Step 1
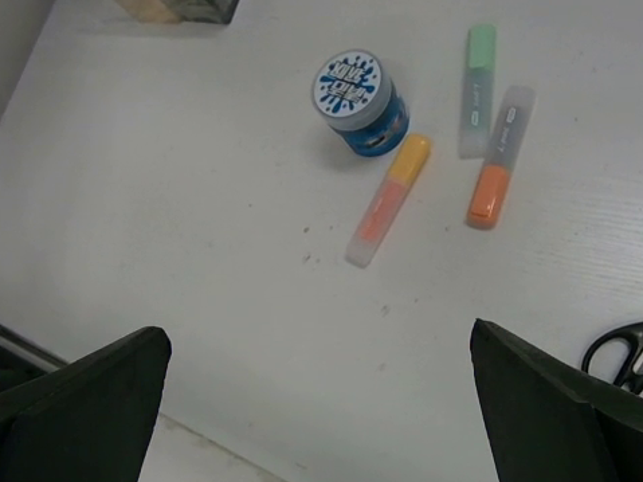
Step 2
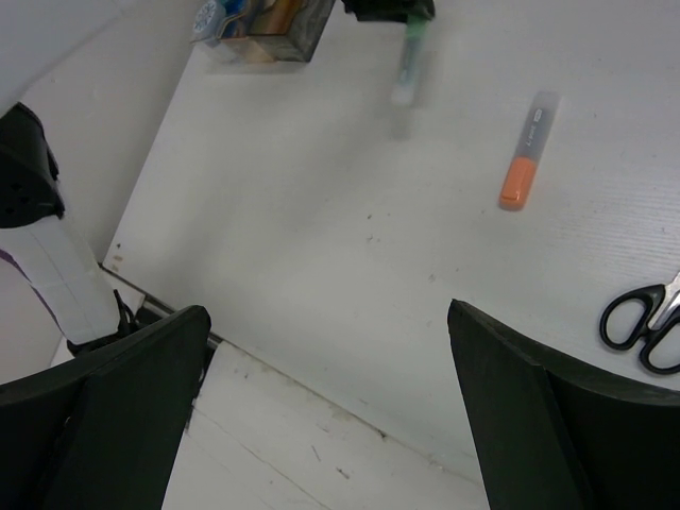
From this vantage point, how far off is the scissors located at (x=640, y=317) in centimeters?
32.4 cm
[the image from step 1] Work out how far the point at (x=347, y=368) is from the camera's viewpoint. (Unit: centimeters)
43.1 cm
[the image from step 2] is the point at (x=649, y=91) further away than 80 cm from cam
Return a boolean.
false
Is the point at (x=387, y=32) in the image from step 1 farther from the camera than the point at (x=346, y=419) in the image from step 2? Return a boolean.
true
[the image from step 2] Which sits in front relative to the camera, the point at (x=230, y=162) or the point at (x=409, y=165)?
the point at (x=409, y=165)
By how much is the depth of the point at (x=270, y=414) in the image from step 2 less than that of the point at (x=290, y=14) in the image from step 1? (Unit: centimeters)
8.9 cm
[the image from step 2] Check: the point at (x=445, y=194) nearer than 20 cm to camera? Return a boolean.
false
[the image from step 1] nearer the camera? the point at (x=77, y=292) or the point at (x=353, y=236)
the point at (x=353, y=236)
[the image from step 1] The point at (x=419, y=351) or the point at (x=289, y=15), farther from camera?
the point at (x=289, y=15)
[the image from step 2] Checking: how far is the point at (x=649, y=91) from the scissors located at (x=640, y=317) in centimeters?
19.9 cm
